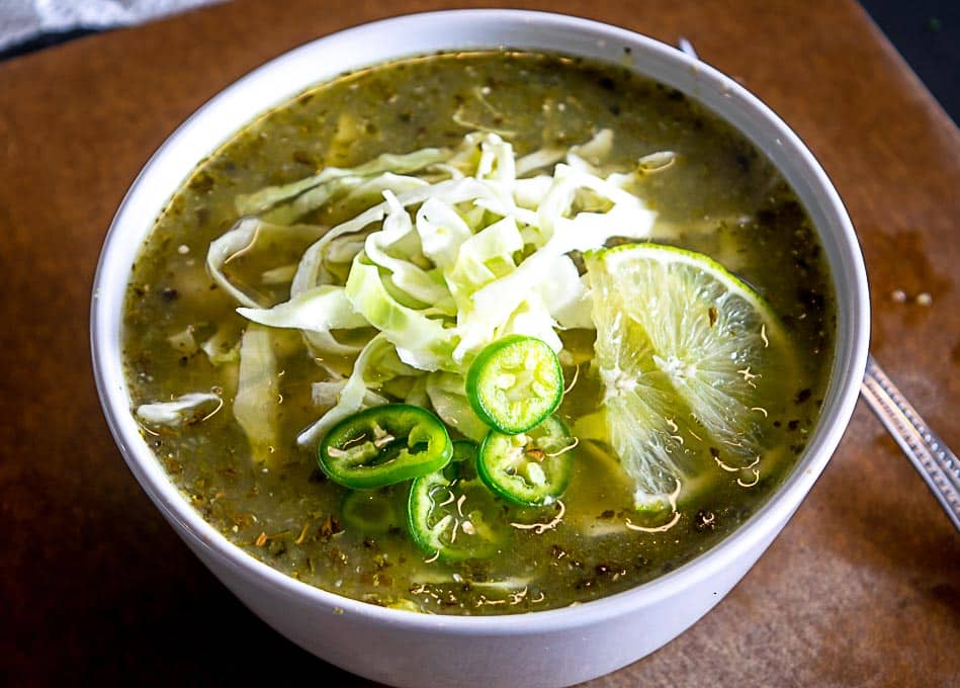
the bowl rim distance from lens (centimetres) = 33
the point at (108, 188) camera depth (centimetres) = 47
the shredded cabbage at (435, 263) depth from viewpoint (centimetres) = 38
